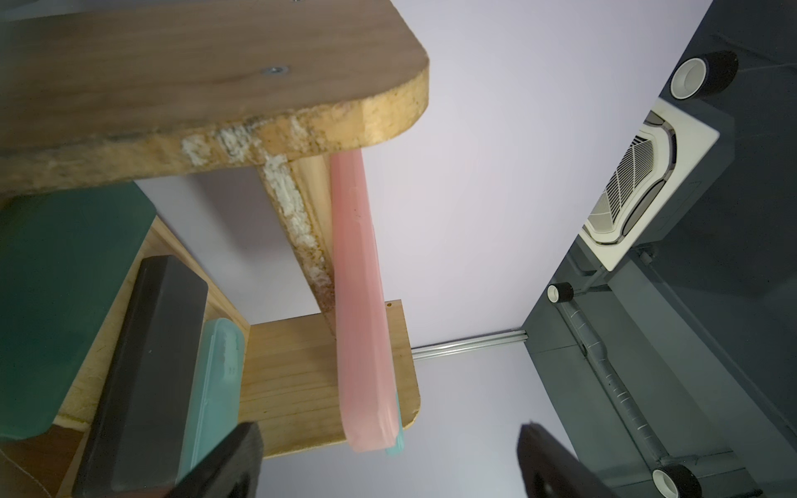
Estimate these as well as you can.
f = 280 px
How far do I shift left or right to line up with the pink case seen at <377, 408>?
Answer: left 0.9 centimetres
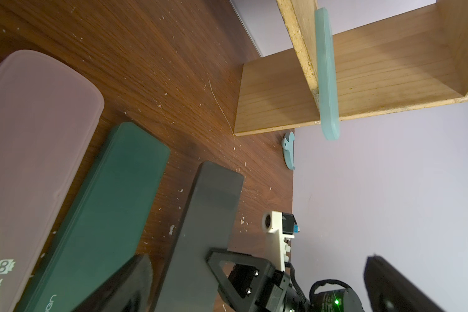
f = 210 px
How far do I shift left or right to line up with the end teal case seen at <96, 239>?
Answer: left 16.3 centimetres
